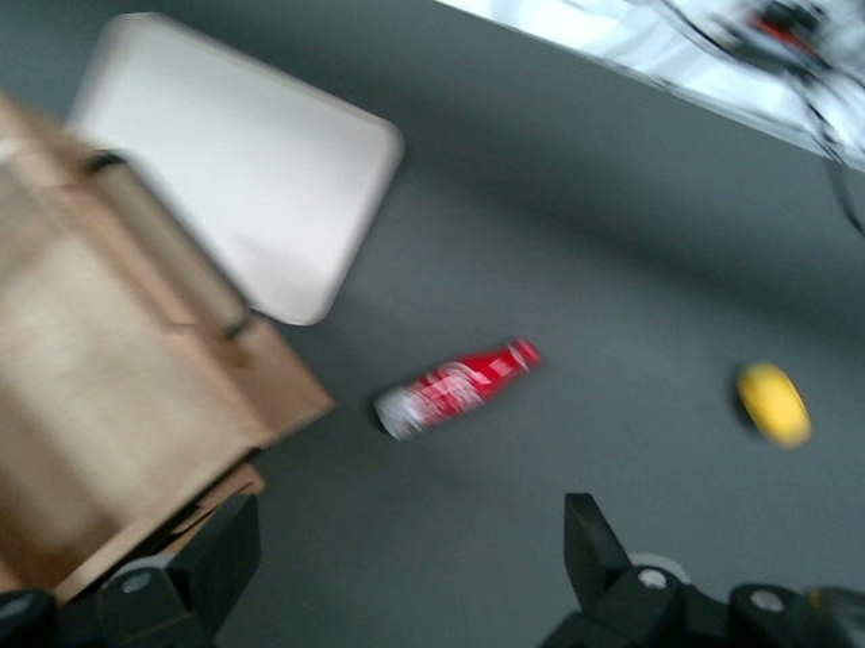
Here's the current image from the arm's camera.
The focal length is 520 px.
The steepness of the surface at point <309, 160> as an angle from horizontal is 1°.
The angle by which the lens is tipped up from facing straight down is 3°.
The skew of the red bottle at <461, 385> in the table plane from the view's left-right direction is 27°.
